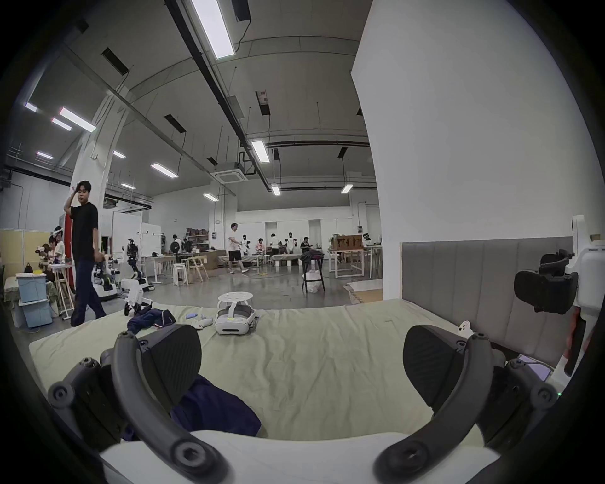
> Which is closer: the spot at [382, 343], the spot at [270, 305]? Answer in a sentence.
Between the spot at [270, 305] and the spot at [382, 343], the nearer to the camera turns out to be the spot at [382, 343].
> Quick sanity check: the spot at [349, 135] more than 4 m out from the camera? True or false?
True
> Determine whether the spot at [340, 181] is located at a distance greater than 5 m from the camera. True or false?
True
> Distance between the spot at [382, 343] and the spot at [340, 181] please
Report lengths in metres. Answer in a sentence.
distance from the spot at [382, 343] to the spot at [340, 181] is roughly 8.67 m
